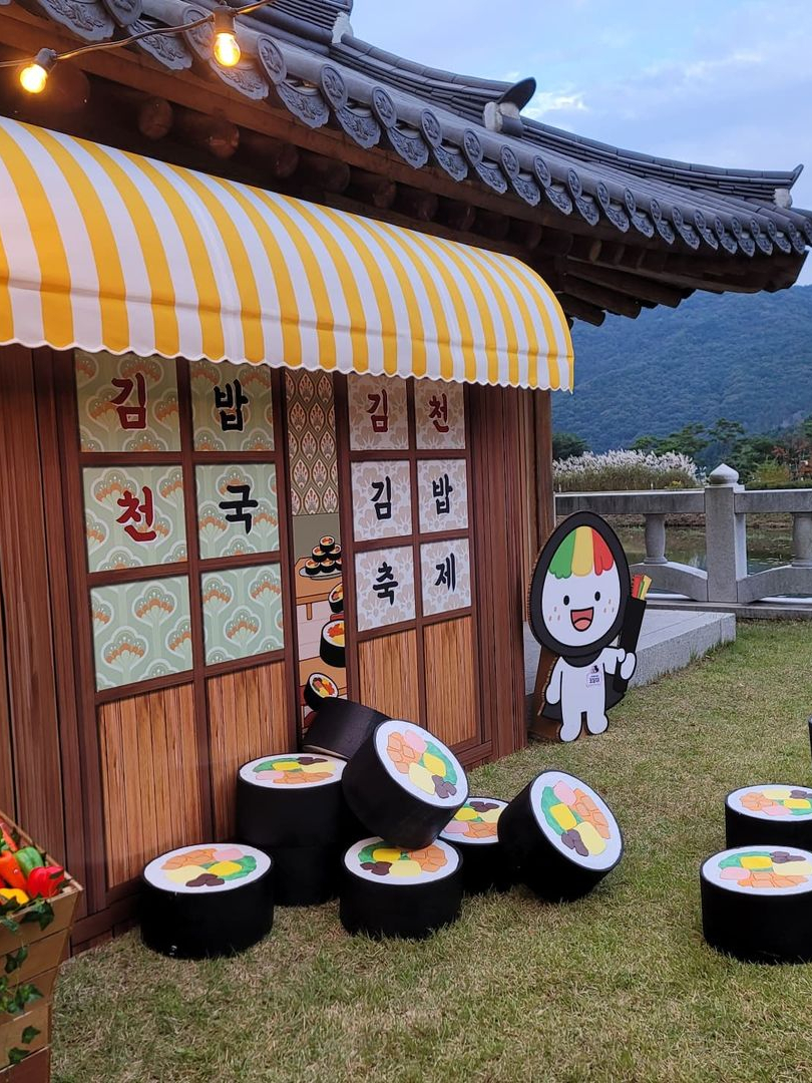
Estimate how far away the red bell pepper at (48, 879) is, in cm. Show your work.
Endpoints: (26, 880), (64, 880)
Actual size: about 9.2 cm
Size in the image = 64 - 26 = 38 px
Focal length: about 940 px
Depth = focal length * actual size / size in the image = 940 * 9.2 / 38 = 227.6 cm
